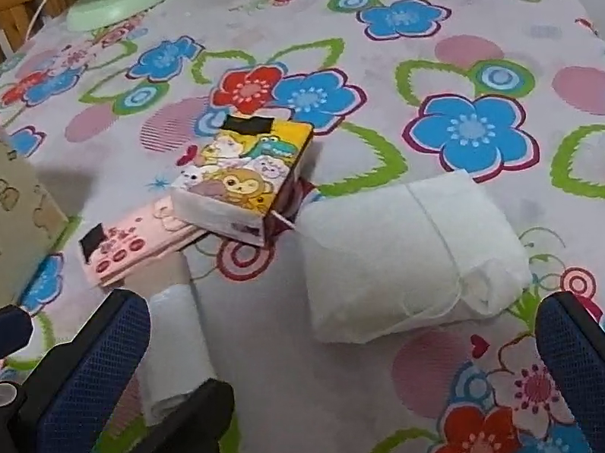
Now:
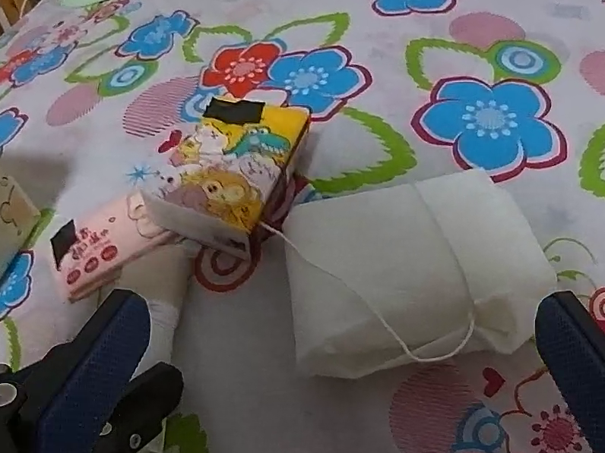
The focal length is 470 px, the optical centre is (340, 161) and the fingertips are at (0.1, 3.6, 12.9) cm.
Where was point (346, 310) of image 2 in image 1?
[351, 286]
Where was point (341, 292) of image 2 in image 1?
[347, 272]
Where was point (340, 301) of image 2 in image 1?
[346, 280]
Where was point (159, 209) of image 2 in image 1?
[183, 201]
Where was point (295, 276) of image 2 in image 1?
[307, 260]
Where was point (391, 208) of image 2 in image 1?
[386, 205]
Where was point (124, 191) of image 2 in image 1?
[148, 198]
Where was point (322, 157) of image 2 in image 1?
[325, 165]
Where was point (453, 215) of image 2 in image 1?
[441, 209]
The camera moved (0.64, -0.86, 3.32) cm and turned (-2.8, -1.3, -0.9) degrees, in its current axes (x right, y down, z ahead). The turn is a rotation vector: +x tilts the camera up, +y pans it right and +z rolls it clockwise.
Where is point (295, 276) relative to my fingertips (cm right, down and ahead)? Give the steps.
In image 1: (307, 260)
Lens distortion: small
Without the rotation = (307, 260) rotated by (2.8, 1.3, 0.9) degrees = (317, 236)
Disparity in y = 236 − 276 = -40 px
Pixels from centre = 236 − 161 = 75 px
Depth = (focal length × move down − pixels from centre × move ahead) / disparity = (470 × (-0.86) − 75 × 3.32) / (-40) = (-404.2 − 249) / (-40) = -653.2 / (-40) = 16.3 cm
Right of the camera = (x − centre x) × depth / focal length = (295 − 340) × 16.3 / 470 = -1.6 cm
Down from the camera = (y − centre y) × depth / focal length = (276 − 161) × 16.3 / 470 = 4.0 cm
Offset = (right, down, depth) − fingertips = (-1.6, 4.0, 16.3) − (0.1, 3.6, 12.9) = (-1.7, 0.4, 3.4) cm
Would closing now pinch that exact spot? no
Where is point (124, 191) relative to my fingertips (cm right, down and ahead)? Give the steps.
In image 1: (148, 198)
Lens distortion: too large to triangulate
Depth ≈ 23.1 cm
Right of the camera ≈ -11.5 cm
Down from the camera ≈ 1.6 cm
Offset = (right, down, depth) − fingertips = (-11.5, 1.6, 23.1) − (0.1, 3.6, 12.9) = (-11.6, -2.0, 10.2) cm
Would closing now pinch that exact spot? no
